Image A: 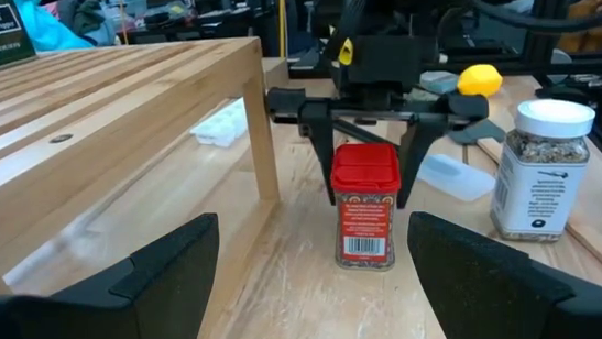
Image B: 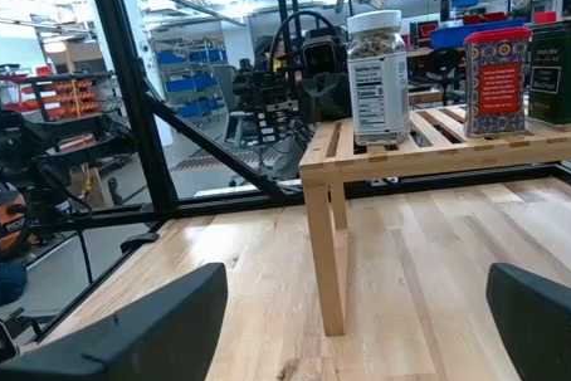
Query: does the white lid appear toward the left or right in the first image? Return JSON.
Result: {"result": "right"}
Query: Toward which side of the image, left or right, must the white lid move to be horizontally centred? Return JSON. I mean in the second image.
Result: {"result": "left"}
